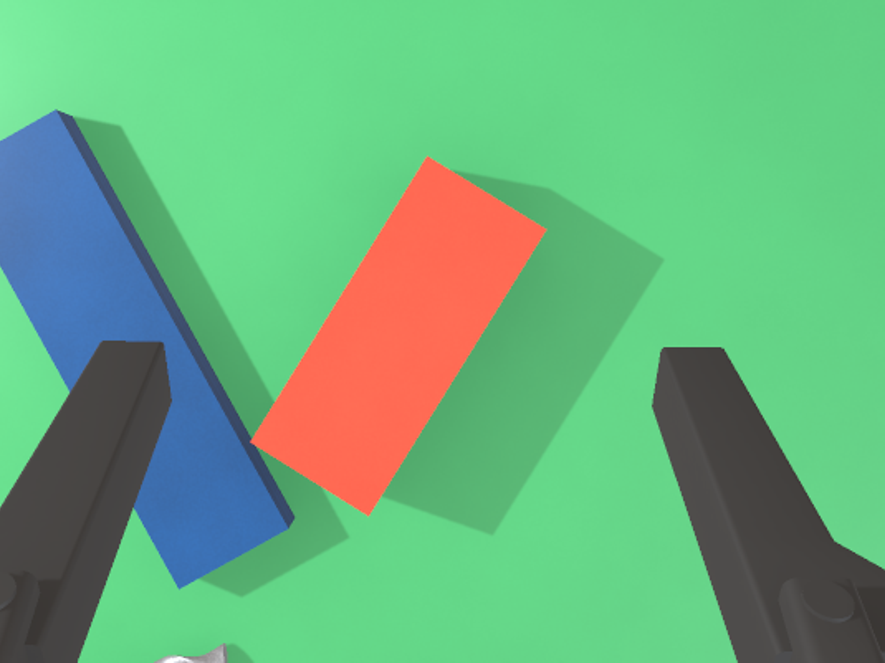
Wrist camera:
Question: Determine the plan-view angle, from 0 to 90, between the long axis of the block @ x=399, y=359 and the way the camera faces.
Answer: Approx. 29 deg

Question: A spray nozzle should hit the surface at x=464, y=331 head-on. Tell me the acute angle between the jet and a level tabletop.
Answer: Approx. 90 deg

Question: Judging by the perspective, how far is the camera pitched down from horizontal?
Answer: Approx. 86 deg

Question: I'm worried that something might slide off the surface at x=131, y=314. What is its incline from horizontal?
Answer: Approx. 0 deg

